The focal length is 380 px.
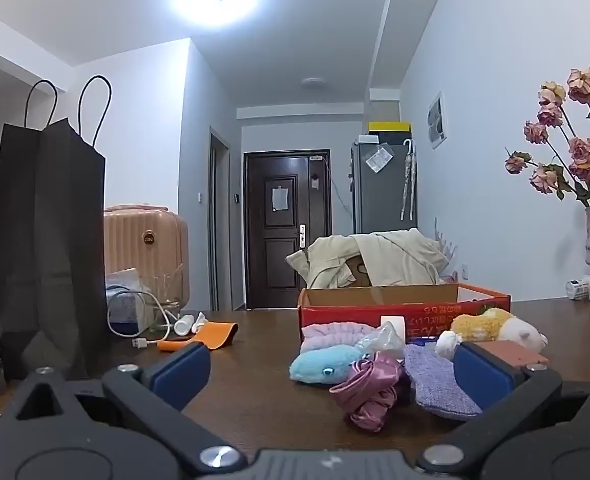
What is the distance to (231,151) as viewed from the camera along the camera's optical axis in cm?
473.9

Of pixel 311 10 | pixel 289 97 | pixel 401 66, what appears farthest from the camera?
pixel 289 97

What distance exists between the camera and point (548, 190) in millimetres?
786

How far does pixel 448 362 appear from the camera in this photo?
0.35m

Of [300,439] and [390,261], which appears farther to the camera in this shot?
[390,261]

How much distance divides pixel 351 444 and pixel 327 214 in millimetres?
4851

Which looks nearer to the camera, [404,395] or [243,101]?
[404,395]

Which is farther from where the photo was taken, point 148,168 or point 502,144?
point 148,168

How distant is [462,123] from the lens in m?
1.98

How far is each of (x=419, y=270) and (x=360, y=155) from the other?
216.4cm

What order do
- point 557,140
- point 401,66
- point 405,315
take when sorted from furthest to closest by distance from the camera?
point 401,66
point 557,140
point 405,315

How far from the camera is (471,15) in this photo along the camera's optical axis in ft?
5.31

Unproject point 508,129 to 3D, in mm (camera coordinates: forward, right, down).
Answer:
(1396, 896, -480)

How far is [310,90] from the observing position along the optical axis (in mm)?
4344

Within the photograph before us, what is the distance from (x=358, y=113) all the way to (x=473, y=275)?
11.216ft

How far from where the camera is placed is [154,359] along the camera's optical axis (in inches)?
20.05

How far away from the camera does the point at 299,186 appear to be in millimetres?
5127

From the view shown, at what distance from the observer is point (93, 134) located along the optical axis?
3.07 metres

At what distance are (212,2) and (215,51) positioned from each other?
2.732ft

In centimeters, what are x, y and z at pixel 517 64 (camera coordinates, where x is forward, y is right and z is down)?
(123.1, 87.3, -71.8)

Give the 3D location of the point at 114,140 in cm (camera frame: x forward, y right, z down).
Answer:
(304.9, -160.8, -87.9)

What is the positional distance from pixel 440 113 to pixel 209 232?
255.8 cm

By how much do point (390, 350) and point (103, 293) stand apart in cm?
48.4
